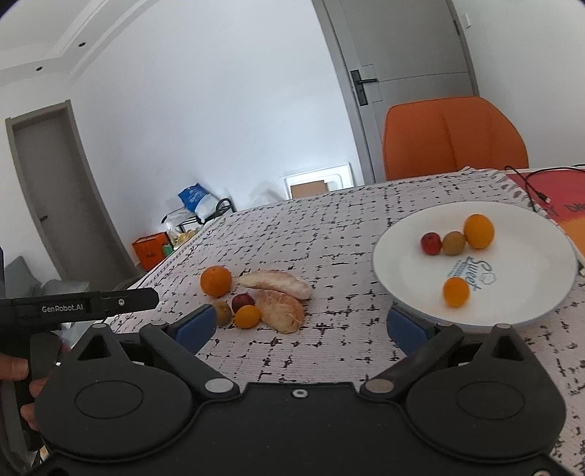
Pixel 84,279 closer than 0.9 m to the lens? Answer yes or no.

No

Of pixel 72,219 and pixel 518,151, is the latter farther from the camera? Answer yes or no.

No

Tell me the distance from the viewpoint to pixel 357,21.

1.24 m

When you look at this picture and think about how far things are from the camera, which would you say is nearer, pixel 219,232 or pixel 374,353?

Pixel 374,353

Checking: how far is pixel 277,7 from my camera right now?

1.29 m

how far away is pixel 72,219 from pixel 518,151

3.06 m

